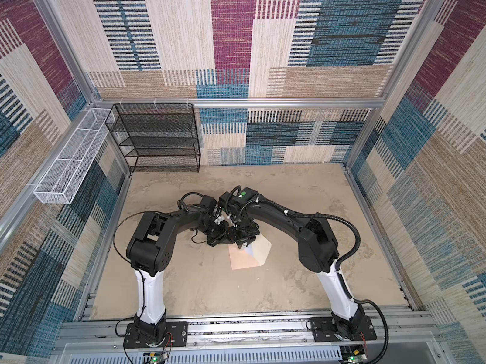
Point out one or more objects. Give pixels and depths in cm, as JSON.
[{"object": "black wire shelf rack", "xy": [151, 137], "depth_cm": 111.4}, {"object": "white wire mesh basket", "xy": [86, 138], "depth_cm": 87.4}]
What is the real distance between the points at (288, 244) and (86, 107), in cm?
98.3
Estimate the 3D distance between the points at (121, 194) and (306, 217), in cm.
96.6
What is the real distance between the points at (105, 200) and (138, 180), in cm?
18.6
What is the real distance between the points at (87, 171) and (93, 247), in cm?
36.8
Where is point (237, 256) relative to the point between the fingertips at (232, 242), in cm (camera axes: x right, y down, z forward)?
1.8, 4.9, -3.2
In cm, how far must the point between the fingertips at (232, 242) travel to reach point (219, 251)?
6.5
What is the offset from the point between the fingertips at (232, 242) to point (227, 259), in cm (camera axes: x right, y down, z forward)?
-1.8, 6.0, -3.4
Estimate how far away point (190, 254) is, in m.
0.929
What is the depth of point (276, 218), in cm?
60.5
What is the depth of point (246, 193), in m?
0.694
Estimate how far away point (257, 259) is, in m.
0.915
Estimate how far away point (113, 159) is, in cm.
113.7
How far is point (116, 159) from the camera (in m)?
1.161
